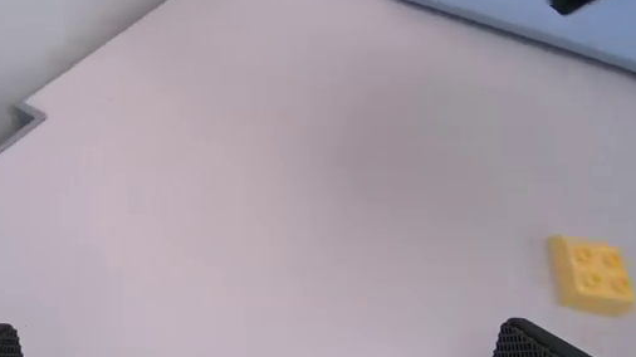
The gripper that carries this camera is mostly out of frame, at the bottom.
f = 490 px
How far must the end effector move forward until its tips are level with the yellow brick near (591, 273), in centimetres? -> 15.4 centimetres in the pointing direction.
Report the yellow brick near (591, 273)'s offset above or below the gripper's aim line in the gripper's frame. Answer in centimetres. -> It's 10.2 centimetres down.
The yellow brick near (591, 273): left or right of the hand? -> Right.
